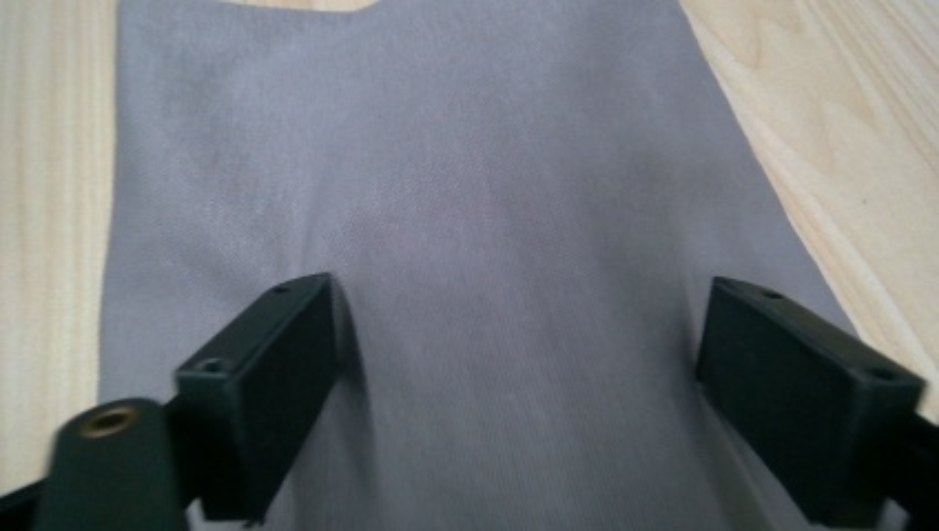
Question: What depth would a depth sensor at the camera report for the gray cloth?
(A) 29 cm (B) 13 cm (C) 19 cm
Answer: B

